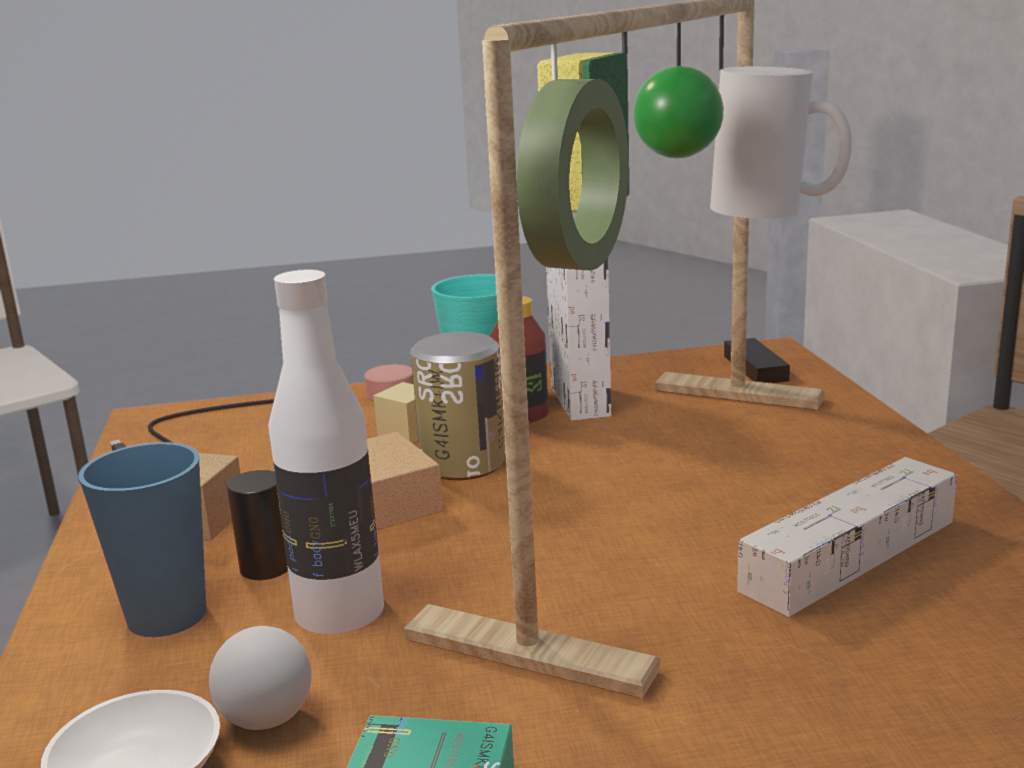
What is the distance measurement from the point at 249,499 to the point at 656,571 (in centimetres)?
28.7

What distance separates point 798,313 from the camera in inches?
144.23

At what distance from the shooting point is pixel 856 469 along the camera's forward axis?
0.90 metres

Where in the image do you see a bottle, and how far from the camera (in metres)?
[322, 469], 0.672 metres

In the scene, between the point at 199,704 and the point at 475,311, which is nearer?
the point at 199,704

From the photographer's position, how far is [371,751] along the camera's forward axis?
0.56m

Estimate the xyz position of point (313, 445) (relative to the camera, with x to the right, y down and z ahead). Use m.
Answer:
(-0.121, 0.037, 0.666)

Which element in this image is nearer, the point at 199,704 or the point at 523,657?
the point at 199,704

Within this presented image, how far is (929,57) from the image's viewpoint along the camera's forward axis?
3952mm

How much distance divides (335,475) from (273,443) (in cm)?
4.4

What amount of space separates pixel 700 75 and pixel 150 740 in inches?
22.48

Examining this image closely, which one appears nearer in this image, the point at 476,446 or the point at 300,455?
the point at 300,455

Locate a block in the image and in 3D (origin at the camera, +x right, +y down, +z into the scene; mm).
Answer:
(761, 363), at (251, -21, 1104)

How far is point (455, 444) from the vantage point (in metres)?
0.91

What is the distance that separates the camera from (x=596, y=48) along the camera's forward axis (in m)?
5.29

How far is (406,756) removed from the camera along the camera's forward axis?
553 mm

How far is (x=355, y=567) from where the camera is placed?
70.2 cm

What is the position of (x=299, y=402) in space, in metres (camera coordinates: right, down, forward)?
(-0.129, 0.011, 0.664)

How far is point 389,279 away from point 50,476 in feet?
7.78
